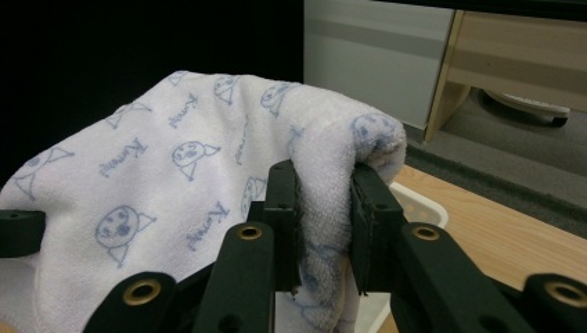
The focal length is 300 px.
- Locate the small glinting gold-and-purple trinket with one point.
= No small glinting gold-and-purple trinket in view.
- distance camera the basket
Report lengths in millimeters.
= 300
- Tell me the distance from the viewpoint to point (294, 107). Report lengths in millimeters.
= 118
